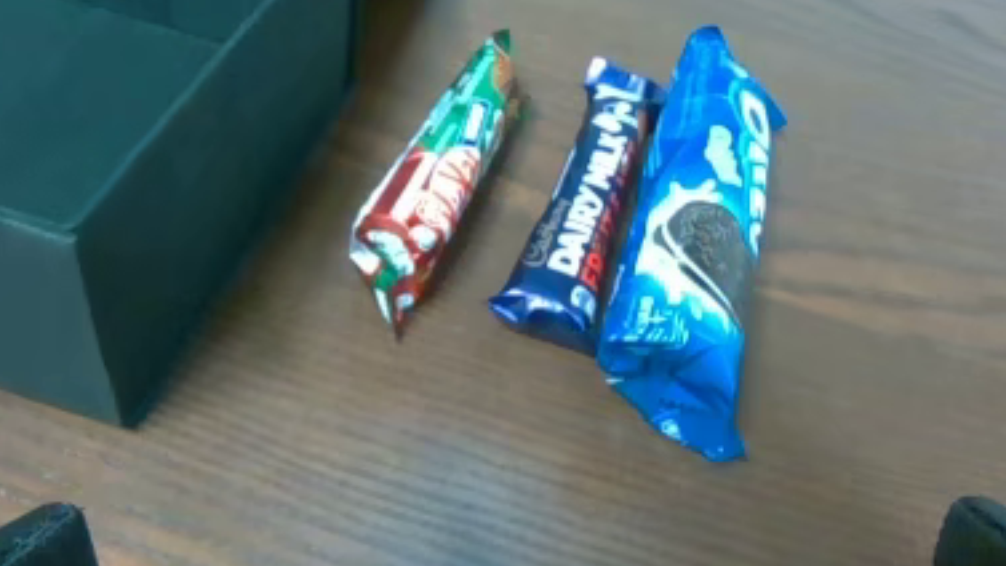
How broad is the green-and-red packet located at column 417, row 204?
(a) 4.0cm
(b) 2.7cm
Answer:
b
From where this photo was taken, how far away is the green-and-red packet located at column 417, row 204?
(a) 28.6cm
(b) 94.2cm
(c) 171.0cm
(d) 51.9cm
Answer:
a
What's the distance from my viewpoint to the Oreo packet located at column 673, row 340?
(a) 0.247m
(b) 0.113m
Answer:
a
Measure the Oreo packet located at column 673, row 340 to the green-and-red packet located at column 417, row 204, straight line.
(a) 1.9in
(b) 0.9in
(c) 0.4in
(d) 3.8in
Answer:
d
